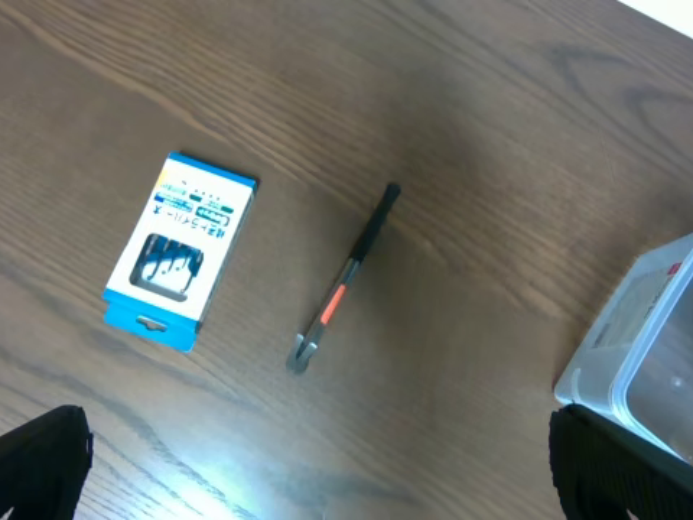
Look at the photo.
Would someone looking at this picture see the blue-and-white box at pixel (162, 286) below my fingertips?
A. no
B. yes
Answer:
A.
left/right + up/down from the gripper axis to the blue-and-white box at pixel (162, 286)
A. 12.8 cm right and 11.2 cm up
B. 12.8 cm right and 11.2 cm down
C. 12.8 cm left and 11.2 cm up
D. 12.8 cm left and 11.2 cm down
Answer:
D.
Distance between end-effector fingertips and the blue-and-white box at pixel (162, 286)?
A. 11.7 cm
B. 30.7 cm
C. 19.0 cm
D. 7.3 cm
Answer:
B.
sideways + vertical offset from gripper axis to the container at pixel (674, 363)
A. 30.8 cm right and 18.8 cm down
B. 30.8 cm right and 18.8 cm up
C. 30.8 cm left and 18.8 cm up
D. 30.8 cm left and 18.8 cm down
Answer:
A.
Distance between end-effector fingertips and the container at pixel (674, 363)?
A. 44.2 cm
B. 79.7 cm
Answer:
A.
